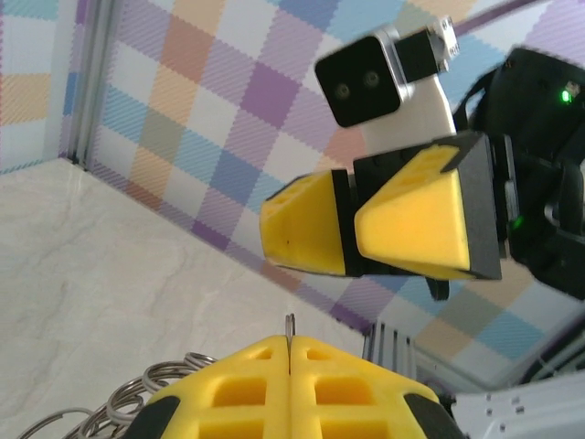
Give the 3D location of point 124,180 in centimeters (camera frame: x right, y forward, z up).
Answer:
(-36.2, 79.6, 8.9)

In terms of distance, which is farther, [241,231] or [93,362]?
[241,231]

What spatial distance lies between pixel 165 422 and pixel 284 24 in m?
0.64

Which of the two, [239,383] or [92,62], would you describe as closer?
[239,383]

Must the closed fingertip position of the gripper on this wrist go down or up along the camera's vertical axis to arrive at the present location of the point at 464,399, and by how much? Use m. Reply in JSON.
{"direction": "down", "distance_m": 0.170}

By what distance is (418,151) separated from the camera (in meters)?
0.18

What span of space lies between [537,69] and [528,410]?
13.37 inches

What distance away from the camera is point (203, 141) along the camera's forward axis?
0.71 meters

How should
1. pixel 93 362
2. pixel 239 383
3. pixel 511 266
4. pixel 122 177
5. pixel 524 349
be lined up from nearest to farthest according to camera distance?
pixel 239 383, pixel 93 362, pixel 511 266, pixel 524 349, pixel 122 177

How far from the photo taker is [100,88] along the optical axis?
0.71 metres

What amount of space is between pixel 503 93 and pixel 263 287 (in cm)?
53.5

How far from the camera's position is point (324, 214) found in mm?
183

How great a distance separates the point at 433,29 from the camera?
0.566ft

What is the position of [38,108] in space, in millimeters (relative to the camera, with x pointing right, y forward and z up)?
(-450, 643, 203)

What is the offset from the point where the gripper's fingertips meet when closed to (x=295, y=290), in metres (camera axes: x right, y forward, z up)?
(0.017, 0.687, -0.116)

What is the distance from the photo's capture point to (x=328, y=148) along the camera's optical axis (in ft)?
2.12

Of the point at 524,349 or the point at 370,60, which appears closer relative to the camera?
the point at 370,60

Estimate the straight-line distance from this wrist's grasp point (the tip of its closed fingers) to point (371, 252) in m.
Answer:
0.04

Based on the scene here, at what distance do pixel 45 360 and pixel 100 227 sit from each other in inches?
10.21

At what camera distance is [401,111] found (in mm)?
191

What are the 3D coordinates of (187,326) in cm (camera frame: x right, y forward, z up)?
(-14.8, 53.5, -15.7)

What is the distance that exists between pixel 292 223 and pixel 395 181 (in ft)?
0.17

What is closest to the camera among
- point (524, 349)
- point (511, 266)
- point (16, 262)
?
point (16, 262)

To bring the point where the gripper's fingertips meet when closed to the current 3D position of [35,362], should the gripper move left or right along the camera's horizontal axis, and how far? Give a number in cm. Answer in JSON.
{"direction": "left", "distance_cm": 28.8}

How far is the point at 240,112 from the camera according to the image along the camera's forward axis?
0.66m

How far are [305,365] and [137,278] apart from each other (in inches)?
21.69

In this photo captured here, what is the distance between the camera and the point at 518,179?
0.23m
